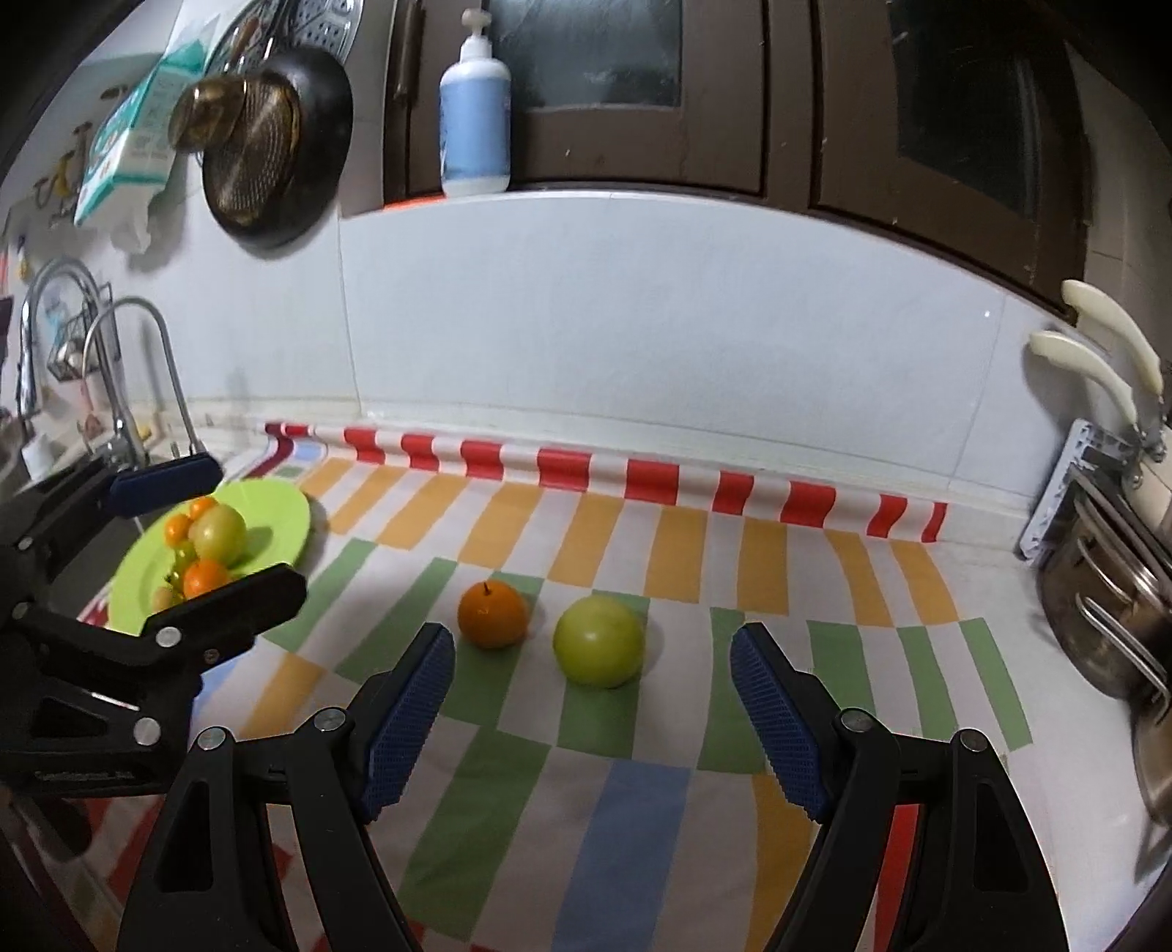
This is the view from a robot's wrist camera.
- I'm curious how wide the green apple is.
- 4.9 centimeters
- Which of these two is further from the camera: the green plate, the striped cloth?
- The green plate
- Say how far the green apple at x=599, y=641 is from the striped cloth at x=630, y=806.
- 8.4 centimeters
